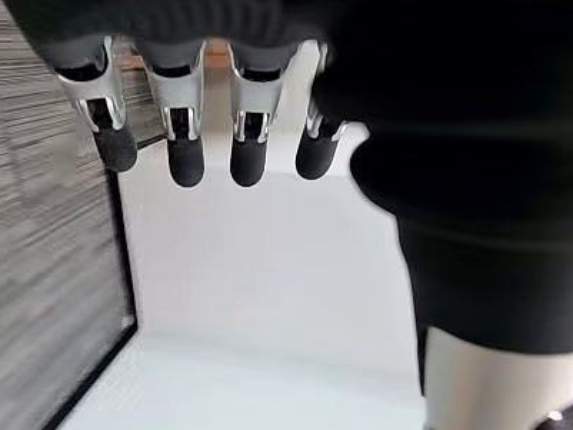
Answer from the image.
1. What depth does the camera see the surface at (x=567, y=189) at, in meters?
Around 0.071 meters
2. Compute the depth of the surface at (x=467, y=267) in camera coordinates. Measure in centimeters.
Around 8.3 centimeters
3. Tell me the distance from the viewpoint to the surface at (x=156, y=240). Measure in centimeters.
Around 141.1 centimeters
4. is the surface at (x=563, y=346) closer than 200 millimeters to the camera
Yes
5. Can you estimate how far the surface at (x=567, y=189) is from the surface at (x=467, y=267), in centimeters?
Around 2.0 centimeters
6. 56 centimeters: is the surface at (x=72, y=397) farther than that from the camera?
Yes
